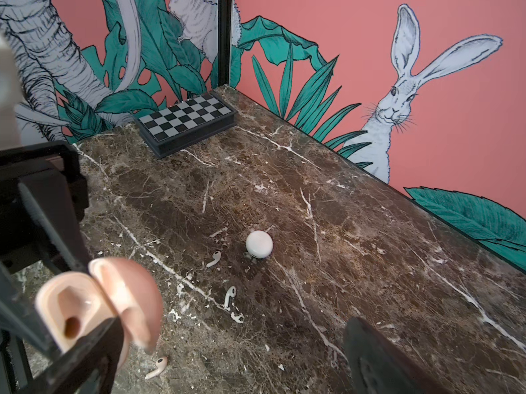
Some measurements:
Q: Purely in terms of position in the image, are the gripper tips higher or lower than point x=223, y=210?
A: The gripper tips are lower in the image.
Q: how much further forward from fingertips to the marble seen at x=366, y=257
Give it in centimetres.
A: It's 26.7 cm.
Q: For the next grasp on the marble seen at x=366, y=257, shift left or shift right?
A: From what I can see, right.
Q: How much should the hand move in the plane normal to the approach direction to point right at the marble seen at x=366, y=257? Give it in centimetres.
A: The gripper should go 25.7 cm right and 18.9 cm down.
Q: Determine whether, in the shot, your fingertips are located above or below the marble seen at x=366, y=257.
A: In the shot, the fingertips are below the marble seen at x=366, y=257.
